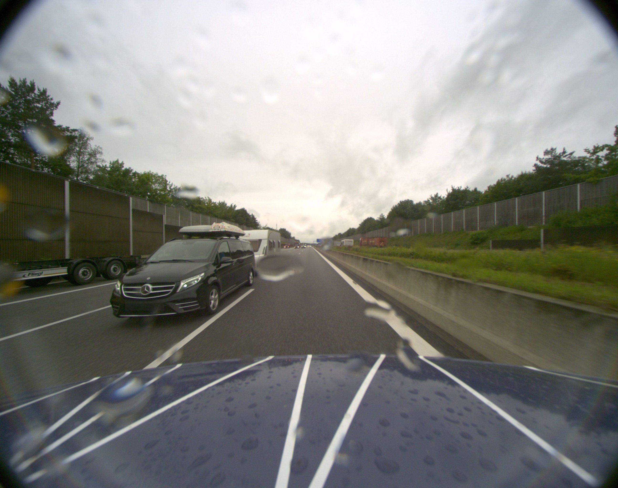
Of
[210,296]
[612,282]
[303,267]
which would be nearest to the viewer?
[612,282]

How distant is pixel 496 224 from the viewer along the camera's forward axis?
37.1 metres

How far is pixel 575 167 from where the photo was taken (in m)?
32.6

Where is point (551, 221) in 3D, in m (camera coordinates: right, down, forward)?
(31.85, -3.33, 28.68)

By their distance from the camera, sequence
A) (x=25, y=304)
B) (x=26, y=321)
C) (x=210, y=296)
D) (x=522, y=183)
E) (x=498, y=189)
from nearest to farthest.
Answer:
(x=210, y=296)
(x=26, y=321)
(x=25, y=304)
(x=522, y=183)
(x=498, y=189)

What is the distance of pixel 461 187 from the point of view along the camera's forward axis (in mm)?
53848

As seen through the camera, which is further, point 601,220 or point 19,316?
point 601,220

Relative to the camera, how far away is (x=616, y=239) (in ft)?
53.6

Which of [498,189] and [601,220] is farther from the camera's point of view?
[498,189]

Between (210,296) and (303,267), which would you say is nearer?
(210,296)

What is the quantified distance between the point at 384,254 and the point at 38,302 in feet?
46.3

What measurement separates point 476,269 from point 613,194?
32131 mm

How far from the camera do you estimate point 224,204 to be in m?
70.0

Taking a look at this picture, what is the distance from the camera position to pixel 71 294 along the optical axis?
8.67 meters

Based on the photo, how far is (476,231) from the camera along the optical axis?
37.6 meters

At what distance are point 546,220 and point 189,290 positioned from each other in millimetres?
45181

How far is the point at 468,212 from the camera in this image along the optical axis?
46.5 metres

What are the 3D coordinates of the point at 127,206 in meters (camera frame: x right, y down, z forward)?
(-15.91, -3.43, 18.86)

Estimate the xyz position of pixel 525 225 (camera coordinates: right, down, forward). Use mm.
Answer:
(33774, -3300, 34010)

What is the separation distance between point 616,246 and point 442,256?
2018cm

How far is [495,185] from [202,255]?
53.4 meters

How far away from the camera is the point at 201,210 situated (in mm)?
49900

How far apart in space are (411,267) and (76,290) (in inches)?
543
